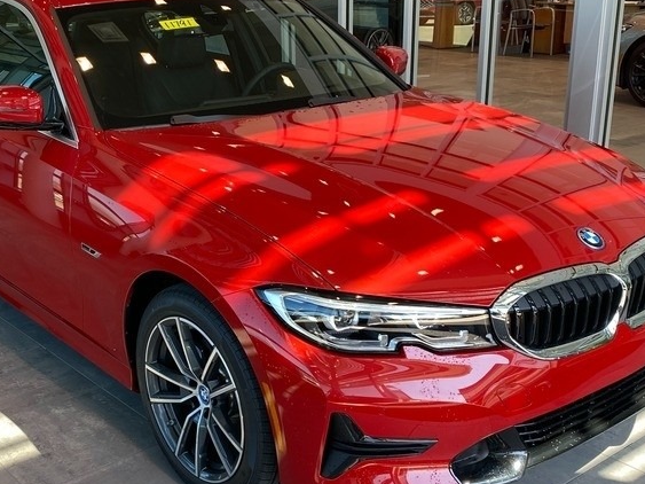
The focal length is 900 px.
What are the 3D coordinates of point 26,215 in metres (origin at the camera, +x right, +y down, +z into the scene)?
(-1.08, -0.10, 3.28)

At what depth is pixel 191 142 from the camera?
3002mm

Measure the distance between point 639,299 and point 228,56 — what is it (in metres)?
1.79

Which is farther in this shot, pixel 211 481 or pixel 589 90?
pixel 589 90

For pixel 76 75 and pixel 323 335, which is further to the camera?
pixel 76 75

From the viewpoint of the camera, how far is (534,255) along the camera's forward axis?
243 cm

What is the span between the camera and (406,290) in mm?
2285

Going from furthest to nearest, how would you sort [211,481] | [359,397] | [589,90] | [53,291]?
[589,90] > [53,291] > [211,481] > [359,397]

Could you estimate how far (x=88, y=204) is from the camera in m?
2.94

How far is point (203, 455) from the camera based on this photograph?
110 inches

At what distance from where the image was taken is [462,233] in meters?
2.45

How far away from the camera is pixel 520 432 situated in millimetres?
2447

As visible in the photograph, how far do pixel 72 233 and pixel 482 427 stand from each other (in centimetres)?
153

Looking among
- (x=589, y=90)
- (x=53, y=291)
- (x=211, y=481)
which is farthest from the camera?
(x=589, y=90)

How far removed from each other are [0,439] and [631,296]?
2200mm

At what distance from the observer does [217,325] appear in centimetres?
250

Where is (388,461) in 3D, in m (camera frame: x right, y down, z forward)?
(0.17, 0.57, 2.32)

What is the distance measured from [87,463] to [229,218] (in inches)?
43.4

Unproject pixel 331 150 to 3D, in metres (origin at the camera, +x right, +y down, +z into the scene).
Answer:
(0.03, -0.29, 2.94)

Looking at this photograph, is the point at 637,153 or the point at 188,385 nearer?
the point at 188,385

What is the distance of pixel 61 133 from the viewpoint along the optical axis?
3.13m

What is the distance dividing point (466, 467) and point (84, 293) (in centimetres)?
145

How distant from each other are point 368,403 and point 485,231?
58 cm
